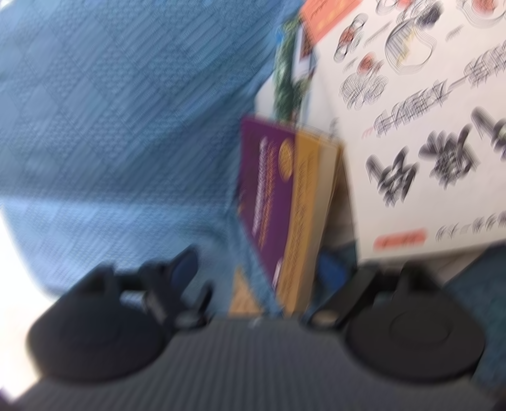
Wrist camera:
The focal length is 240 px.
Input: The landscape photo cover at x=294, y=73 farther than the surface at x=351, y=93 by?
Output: roughly 6.1 centimeters
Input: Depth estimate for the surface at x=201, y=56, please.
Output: roughly 22.1 centimeters
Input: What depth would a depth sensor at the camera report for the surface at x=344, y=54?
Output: roughly 12.2 centimeters
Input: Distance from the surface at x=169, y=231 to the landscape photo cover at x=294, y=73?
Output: roughly 29.0 centimeters
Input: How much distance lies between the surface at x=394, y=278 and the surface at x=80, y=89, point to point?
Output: roughly 32.9 centimeters
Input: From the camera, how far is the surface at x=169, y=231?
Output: roughly 34.9 centimeters
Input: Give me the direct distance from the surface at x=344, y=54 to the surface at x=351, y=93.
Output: roughly 3.0 centimeters
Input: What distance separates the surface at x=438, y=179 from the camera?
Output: roughly 7.8 centimeters
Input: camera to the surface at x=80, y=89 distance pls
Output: roughly 19.4 centimeters
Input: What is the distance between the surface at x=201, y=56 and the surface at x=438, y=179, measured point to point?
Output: roughly 25.1 centimeters
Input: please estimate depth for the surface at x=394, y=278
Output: roughly 7.5 centimeters
